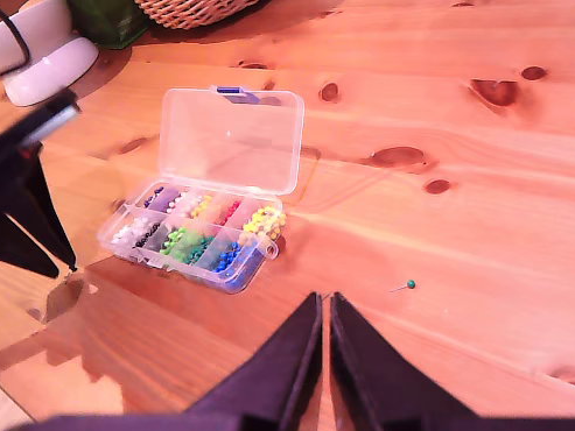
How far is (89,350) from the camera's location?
324 mm

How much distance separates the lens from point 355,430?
3.65 inches

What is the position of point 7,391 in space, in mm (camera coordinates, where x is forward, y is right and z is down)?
(328, -166, 105)

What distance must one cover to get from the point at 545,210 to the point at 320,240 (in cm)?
12.2

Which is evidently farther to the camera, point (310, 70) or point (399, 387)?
point (310, 70)

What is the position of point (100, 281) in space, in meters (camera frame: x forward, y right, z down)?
(0.364, -0.125, 0.044)

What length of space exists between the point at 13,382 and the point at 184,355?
0.390ft

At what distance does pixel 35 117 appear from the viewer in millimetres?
325

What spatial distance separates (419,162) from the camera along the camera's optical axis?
0.318 metres

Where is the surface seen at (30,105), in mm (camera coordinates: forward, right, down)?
(648, -306, -132)

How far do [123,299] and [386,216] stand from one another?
174mm

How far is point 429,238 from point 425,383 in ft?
0.648

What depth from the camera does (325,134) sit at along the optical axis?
0.376m

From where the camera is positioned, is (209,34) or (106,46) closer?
(209,34)

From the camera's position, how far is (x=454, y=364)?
227 mm

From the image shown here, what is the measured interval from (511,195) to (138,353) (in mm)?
223

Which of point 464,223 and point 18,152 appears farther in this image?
point 18,152

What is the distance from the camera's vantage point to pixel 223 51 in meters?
0.541

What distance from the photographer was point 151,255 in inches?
13.20

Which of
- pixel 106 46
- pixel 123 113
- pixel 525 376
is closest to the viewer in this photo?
pixel 525 376

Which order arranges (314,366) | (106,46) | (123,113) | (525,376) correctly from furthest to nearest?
(106,46)
(123,113)
(525,376)
(314,366)

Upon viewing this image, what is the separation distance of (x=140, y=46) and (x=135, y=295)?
0.405 meters

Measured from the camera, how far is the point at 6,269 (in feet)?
1.378
